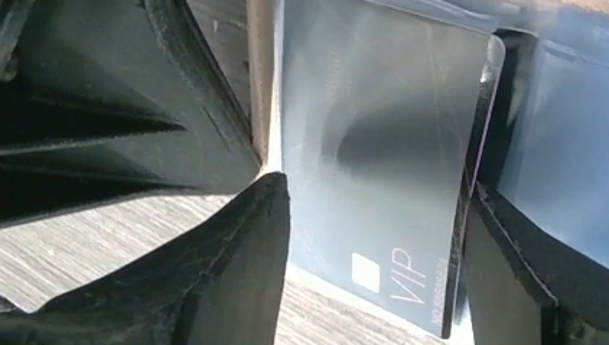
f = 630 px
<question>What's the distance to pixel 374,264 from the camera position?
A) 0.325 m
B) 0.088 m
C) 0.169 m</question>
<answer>C</answer>
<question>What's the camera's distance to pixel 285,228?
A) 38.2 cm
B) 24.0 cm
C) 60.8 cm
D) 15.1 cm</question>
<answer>D</answer>
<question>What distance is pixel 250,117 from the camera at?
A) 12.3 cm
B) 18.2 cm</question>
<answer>B</answer>
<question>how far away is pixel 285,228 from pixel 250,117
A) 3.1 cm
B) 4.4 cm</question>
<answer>B</answer>
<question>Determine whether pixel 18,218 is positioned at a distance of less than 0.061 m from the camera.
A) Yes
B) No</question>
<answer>B</answer>
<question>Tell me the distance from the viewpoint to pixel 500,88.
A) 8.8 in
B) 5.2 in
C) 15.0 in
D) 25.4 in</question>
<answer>B</answer>
